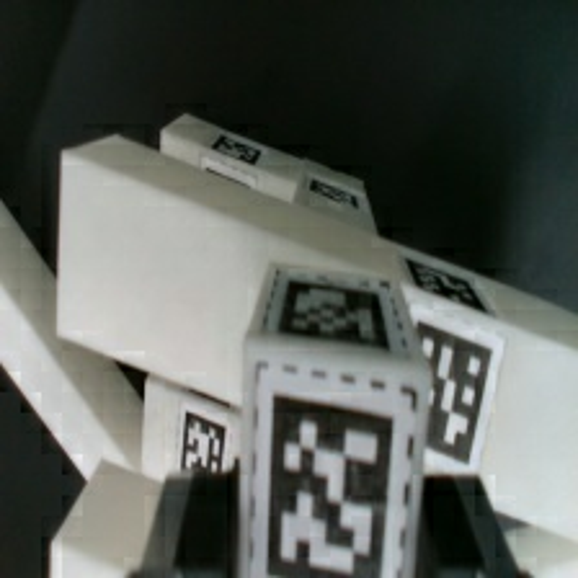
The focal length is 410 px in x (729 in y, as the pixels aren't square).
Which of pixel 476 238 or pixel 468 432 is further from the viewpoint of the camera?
pixel 476 238

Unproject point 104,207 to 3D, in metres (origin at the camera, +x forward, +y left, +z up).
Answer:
(0.112, 0.051, 0.012)

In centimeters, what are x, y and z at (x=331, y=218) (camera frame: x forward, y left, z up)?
(13.4, -1.3, 1.2)

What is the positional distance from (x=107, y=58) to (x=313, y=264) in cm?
14.9

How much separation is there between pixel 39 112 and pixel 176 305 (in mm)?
148

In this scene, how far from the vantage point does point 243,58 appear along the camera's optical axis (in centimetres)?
19.9

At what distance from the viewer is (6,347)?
0.20m

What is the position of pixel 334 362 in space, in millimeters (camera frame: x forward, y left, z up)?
(65, -7, -7)

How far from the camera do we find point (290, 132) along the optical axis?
202 millimetres

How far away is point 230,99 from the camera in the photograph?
0.664 feet

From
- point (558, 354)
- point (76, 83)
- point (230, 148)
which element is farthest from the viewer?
point (76, 83)

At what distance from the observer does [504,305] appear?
11.6cm

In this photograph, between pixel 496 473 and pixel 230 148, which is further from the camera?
pixel 230 148

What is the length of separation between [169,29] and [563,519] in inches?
7.60

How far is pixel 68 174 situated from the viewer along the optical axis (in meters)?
0.11

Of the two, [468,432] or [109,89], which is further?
[109,89]

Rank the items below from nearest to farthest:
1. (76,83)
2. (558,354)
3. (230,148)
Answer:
(558,354) < (230,148) < (76,83)

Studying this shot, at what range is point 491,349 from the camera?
0.11m

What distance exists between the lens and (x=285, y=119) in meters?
0.20

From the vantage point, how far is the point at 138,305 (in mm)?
115

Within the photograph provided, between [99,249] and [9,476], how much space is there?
192mm

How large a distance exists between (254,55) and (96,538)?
0.442 ft

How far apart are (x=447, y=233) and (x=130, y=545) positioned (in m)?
0.16
